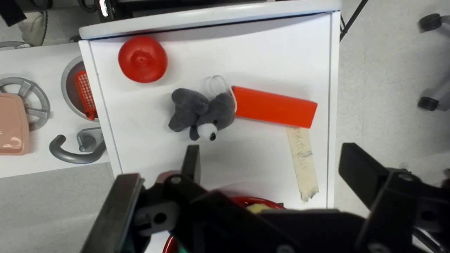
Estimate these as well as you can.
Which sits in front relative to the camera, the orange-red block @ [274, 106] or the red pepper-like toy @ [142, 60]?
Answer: red pepper-like toy
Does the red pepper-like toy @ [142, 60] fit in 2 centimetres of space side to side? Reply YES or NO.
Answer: NO.
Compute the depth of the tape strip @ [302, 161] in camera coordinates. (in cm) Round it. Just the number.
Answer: 30
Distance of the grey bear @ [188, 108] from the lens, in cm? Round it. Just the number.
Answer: 24
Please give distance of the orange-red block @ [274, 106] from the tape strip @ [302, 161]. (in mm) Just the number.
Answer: 83
